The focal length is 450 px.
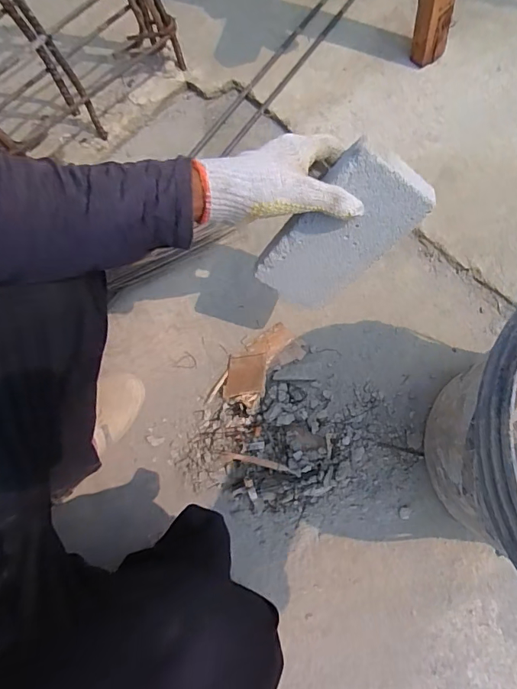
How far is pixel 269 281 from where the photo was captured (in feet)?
1.71

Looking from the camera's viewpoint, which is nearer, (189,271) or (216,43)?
(189,271)

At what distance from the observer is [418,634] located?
575 millimetres

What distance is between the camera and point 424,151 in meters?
0.71

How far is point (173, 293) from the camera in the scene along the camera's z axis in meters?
0.76

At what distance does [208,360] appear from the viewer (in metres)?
0.72

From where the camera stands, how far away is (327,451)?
2.019ft

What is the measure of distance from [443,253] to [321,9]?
20.97 inches

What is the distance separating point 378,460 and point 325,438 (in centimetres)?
8.7

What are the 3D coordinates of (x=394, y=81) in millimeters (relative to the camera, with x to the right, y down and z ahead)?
(249, -473, 760)

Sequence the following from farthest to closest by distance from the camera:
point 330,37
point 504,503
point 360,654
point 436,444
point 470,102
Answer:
point 330,37 > point 470,102 > point 360,654 > point 436,444 > point 504,503

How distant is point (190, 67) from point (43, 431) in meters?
0.68

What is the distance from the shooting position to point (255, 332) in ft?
2.35

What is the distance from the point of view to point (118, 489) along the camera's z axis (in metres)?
0.69

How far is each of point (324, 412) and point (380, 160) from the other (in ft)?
1.21

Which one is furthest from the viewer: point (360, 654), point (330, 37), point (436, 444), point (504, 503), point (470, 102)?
point (330, 37)

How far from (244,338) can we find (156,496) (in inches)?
10.22

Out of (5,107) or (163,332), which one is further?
(5,107)

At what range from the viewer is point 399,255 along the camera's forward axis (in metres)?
0.70

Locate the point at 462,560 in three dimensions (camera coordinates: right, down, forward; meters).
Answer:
(0.286, 0.299, 0.580)

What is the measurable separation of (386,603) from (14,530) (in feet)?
1.48

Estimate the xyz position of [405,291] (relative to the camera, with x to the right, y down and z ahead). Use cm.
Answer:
(24.2, -8.7, 68.7)

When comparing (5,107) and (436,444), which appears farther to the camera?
(5,107)
